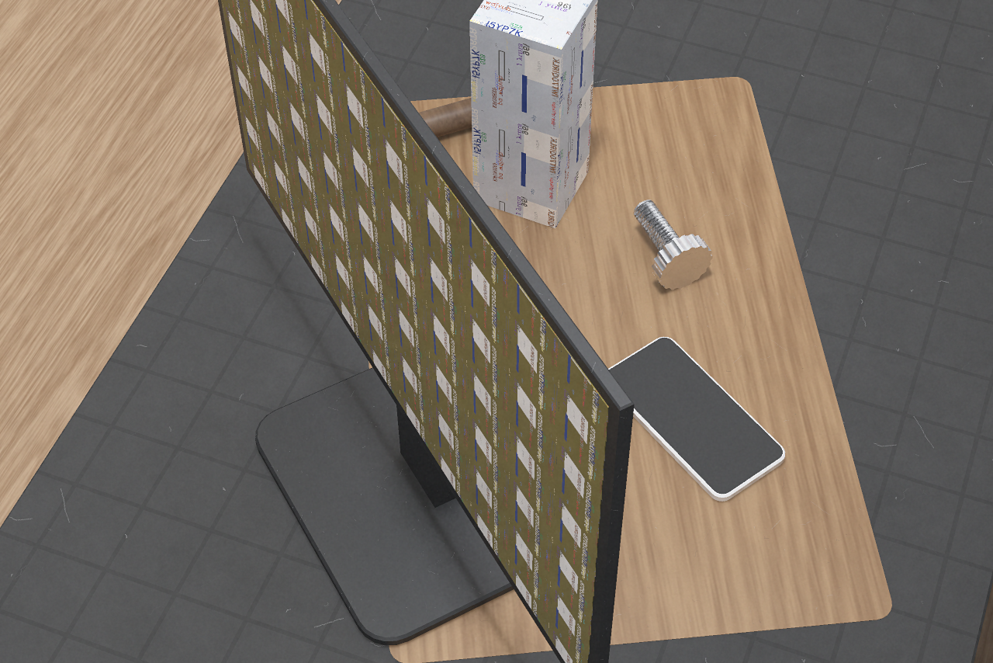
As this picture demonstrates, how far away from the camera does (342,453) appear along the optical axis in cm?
129.6

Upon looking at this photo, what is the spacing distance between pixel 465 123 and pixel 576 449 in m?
0.657

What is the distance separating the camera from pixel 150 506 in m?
1.281

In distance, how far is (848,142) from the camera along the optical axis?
4.935ft

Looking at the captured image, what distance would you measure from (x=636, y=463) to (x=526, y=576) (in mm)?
248

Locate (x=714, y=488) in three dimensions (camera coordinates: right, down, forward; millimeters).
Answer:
(160, 115, 1278)

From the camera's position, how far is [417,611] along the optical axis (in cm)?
121.5

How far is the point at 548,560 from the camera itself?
3.336ft

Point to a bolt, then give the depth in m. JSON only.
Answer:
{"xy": [673, 250], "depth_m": 1.371}

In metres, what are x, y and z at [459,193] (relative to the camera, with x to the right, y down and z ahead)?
(-0.019, -0.071, 0.897)

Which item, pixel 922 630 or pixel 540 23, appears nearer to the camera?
pixel 922 630

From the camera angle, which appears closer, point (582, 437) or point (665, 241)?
point (582, 437)

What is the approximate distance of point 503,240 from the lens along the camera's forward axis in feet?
2.870

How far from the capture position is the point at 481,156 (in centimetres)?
141.6

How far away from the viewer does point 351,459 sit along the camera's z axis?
129.2cm

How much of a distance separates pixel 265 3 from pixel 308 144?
9.7 cm

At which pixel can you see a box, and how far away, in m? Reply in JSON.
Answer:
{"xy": [531, 103], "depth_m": 1.343}

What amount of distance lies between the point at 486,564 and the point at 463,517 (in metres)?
0.043

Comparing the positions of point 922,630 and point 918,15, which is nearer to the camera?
point 922,630
